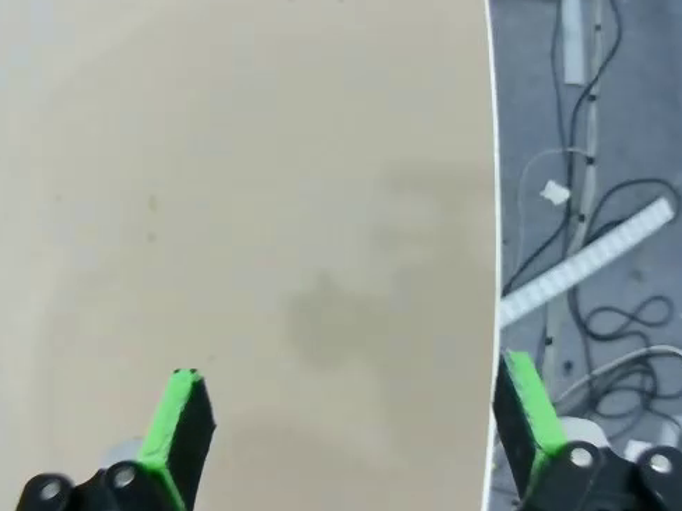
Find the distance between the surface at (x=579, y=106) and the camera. Around 111.0 centimeters
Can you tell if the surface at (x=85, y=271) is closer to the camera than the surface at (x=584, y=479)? No
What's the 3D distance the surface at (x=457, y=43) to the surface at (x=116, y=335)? Around 30.3 centimeters
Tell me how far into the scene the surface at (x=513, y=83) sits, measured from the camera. Around 112.0 centimeters
